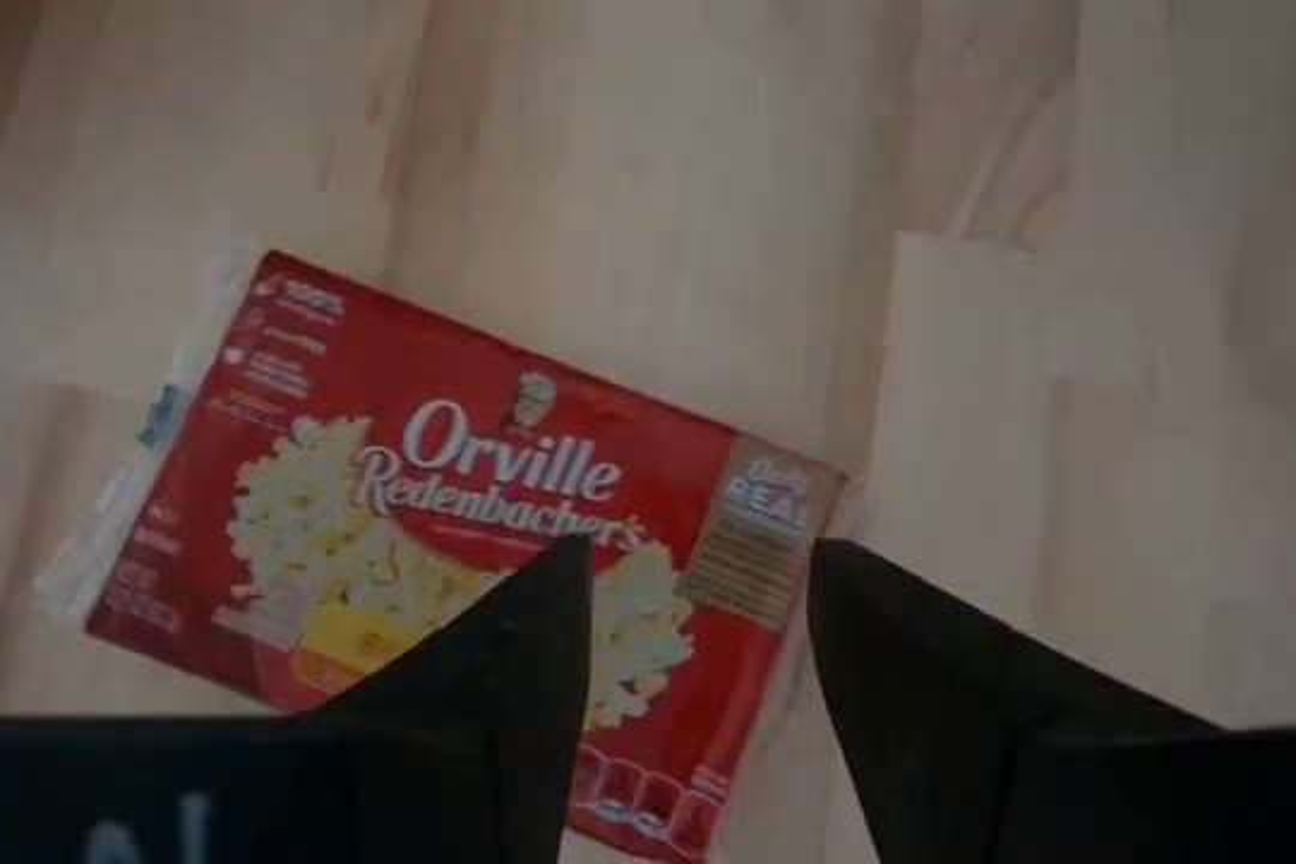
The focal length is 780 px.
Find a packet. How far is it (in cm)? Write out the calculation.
Pixel: (375, 452)
Endpoints: (147, 427), (769, 676)
Span in the image = √((769 - 147)² + (676 - 427)²) = 670 px
Physical span ≈ 17.8 cm
Distance from the camera = focal length · physical span / span in the image = 780 · 17.8 / 670 = 20.7 cm
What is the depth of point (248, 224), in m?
0.22
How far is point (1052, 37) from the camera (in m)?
0.24
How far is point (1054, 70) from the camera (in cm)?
23.8
